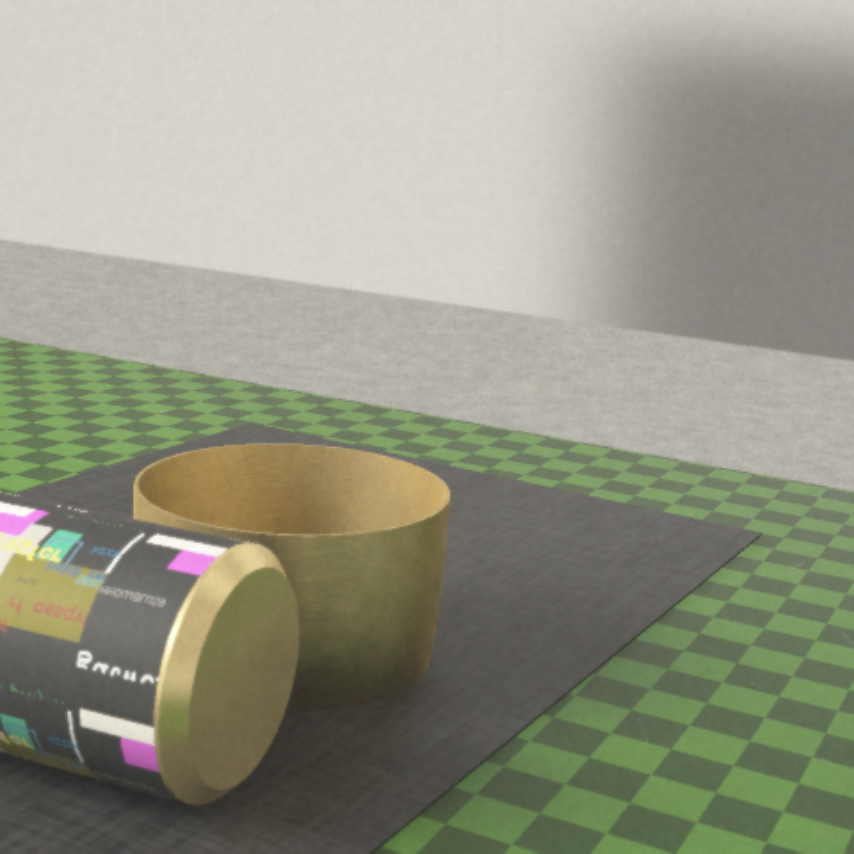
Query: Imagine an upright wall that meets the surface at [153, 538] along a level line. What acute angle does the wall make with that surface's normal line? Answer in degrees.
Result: 4
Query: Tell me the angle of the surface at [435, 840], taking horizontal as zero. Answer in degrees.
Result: 0
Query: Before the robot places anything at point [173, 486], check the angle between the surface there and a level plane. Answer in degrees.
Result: 90
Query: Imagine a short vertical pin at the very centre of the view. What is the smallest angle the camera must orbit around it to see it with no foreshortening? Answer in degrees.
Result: 14
